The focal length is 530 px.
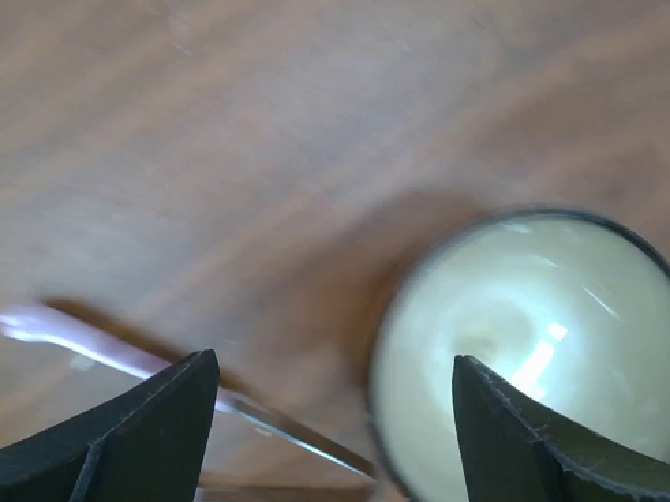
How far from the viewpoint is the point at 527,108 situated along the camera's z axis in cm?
24.5

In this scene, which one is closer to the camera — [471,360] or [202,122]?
[471,360]

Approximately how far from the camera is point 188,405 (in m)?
0.122

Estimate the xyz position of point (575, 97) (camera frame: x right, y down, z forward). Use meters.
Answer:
(0.113, -0.072, 0.246)

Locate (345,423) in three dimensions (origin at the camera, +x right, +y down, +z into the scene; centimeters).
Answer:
(0.5, 8.4, 25.3)

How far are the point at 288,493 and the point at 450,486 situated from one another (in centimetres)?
8.7

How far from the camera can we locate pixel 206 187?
0.790ft

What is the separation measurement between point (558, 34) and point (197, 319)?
0.694 feet

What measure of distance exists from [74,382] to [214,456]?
7.3 centimetres

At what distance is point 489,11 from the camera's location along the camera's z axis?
0.241 m

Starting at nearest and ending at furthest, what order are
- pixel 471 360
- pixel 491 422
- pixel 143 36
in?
pixel 491 422 < pixel 471 360 < pixel 143 36

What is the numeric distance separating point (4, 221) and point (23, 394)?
3.09 inches

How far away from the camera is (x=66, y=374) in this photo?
24.4cm

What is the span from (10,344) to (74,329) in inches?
1.61

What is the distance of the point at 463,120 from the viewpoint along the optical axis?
244mm

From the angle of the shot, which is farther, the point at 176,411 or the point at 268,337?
the point at 268,337

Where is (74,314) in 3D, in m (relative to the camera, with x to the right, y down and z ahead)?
(-0.117, 0.029, 0.242)

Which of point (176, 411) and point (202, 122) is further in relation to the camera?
point (202, 122)

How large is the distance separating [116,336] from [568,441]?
0.212m

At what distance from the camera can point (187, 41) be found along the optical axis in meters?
0.235

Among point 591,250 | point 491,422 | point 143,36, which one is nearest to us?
point 491,422

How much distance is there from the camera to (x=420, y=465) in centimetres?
20.3

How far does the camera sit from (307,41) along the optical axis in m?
0.238
